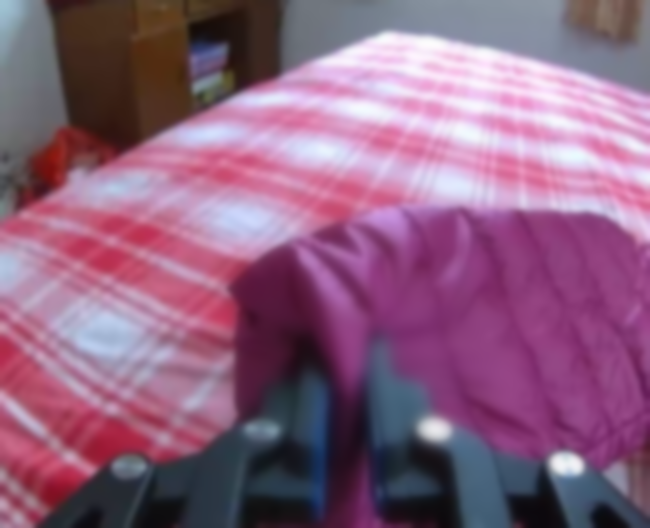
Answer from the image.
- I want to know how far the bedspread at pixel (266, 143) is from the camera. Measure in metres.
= 0.499
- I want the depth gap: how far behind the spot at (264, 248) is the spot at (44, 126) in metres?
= 1.202
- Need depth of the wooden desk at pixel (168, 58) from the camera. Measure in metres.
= 1.459
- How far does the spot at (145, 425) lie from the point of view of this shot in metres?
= 0.212
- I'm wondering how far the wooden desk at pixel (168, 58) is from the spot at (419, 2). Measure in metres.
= 1.226
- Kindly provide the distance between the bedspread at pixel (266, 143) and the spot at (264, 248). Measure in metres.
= 0.207
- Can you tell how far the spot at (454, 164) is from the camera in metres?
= 0.482
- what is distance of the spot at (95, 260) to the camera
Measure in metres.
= 0.315
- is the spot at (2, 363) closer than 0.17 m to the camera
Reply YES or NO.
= NO
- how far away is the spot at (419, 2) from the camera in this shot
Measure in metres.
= 1.795
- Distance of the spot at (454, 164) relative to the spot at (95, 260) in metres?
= 0.394
